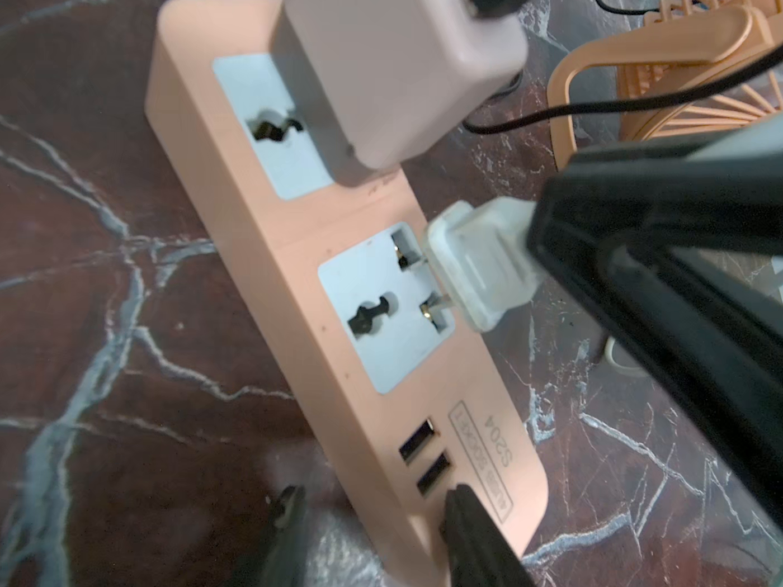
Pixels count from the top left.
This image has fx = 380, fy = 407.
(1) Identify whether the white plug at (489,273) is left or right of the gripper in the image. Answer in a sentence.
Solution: Horizontally, the white plug at (489,273) is offset from the gripper to the right.
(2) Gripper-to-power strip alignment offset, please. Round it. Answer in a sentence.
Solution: The lateral and vertical move bringing the gripper in line with the power strip is 0 cm to the right and 3 cm up.
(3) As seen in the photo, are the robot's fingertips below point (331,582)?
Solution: No.
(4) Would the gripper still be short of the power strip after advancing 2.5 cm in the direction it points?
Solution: No.
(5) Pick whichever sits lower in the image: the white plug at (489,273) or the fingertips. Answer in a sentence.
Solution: The fingertips are lower in the image.
